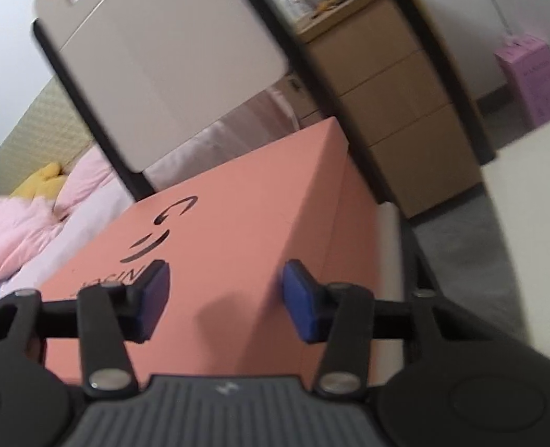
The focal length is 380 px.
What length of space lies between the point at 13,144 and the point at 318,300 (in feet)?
6.72

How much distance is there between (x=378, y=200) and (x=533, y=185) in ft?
0.62

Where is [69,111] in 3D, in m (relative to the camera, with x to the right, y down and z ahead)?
(-0.844, -0.452, 1.398)

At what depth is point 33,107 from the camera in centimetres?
145.5

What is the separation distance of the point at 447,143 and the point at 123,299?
0.93 metres

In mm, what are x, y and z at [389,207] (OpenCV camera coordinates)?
(133, -16, 437)

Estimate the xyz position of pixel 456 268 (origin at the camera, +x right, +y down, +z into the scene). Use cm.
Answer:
(41.3, 11.0, 81.4)

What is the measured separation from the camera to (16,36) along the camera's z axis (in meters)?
1.36

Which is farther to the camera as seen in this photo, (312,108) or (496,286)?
(312,108)

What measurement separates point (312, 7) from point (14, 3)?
1371 millimetres

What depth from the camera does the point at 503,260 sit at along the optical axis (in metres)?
0.73

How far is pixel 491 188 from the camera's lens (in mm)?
334

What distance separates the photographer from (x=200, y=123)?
0.47 metres

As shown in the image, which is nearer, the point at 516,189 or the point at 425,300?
the point at 425,300

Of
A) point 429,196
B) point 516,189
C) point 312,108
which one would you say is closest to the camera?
point 516,189

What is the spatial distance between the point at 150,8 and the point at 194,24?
0.219 feet

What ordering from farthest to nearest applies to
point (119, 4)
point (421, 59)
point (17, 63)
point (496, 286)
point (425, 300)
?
1. point (17, 63)
2. point (421, 59)
3. point (496, 286)
4. point (119, 4)
5. point (425, 300)

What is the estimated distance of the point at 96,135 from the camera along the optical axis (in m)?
0.53

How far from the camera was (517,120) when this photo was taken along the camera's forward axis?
3.351 ft

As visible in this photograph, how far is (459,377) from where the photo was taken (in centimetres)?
5.9

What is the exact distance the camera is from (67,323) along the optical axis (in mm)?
85

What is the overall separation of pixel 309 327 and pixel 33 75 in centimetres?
189.4

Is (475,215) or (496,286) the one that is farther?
(475,215)
